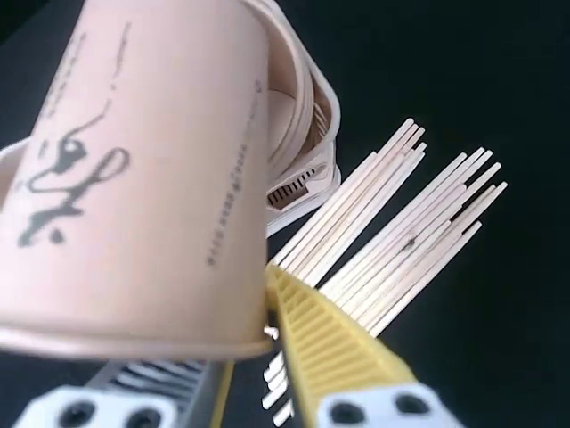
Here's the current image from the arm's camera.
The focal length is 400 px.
Operator: Kindly provide the distance between the tan paper cup at pixel (134, 170) and the spot at pixel (527, 26). I need it in inches.
Robot: Around 12.8 inches.
Operator: Give me the range from the camera to the spot at pixel (336, 217). I need it in inches.
Robot: Around 12.1 inches.
Operator: distance from the spot at pixel (412, 134) to the spot at pixel (336, 217)? I need it in inches.
Robot: Around 3.3 inches.
Operator: Camera-to-tan paper cup at pixel (134, 170) range? I need it in inches.
Robot: Around 3.5 inches.
Operator: Please give distance of the spot at pixel (346, 349) from the spot at pixel (482, 28). I need it in inches.
Robot: Around 11.8 inches.
Operator: how far away is the spot at pixel (386, 204) from the spot at pixel (566, 104)
I need it in inches.
Robot: Around 5.7 inches.
Operator: Quick one: depth of the spot at pixel (566, 104)? I need it in inches.
Robot: Around 11.3 inches.
Operator: Looking at this photo, what's the depth of the spot at pixel (482, 28)? I need it in inches.
Robot: Around 11.9 inches.
